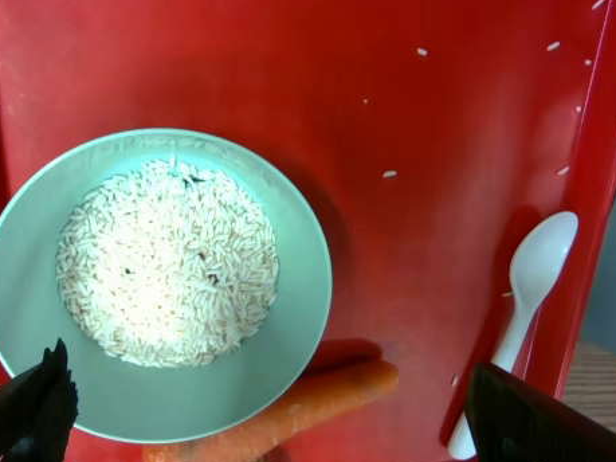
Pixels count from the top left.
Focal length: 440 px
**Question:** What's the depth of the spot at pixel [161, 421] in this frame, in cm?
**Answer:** About 17.4 cm.

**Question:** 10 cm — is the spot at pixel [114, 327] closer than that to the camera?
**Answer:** no

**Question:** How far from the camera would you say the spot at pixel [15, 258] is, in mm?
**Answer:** Looks like 144 mm.

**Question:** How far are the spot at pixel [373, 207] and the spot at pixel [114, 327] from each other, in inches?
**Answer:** Just about 5.2 in.

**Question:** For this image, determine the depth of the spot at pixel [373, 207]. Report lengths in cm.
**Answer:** It's 21.4 cm away.

